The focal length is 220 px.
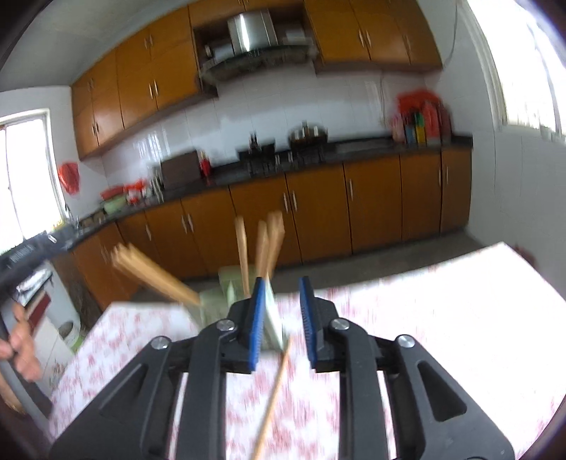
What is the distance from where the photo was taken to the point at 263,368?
0.30 m

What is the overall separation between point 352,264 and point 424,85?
6.226 ft

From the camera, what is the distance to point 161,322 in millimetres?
429

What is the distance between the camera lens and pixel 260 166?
149.5 centimetres

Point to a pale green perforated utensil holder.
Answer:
(216,300)

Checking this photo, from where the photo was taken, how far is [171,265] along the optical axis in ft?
5.39

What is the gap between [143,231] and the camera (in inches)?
59.75

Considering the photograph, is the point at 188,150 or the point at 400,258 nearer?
the point at 400,258

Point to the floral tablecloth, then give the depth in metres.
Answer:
(406, 319), 0.324 metres

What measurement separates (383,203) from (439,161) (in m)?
0.57

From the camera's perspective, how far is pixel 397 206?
1379mm

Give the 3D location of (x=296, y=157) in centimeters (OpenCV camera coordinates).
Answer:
(10.4, -51.5, 146.9)

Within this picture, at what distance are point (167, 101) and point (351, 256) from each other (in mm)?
1869

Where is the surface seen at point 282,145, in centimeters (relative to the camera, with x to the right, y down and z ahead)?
(0.5, -73.6, 177.1)

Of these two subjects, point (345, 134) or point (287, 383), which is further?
point (345, 134)

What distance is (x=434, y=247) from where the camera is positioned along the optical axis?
1.40 meters

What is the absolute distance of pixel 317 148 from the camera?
1.49 m

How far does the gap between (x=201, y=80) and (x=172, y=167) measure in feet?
2.83

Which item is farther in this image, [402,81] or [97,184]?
[97,184]
